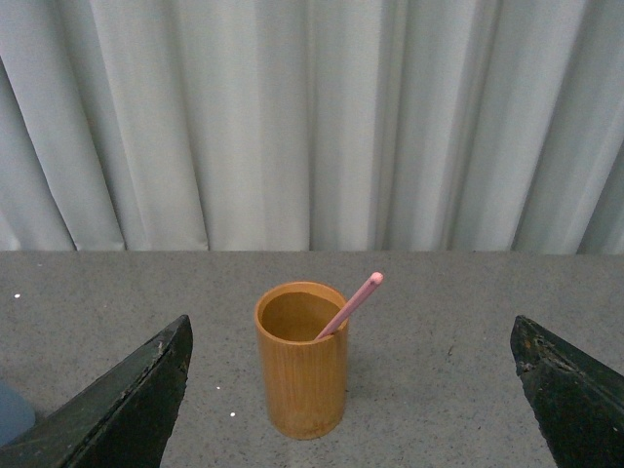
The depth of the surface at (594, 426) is 3 inches.
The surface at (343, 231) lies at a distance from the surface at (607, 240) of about 18 inches.
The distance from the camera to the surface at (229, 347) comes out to 19 inches.
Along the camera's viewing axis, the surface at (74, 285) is 23 inches out.
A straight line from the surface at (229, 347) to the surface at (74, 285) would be 11 inches long.
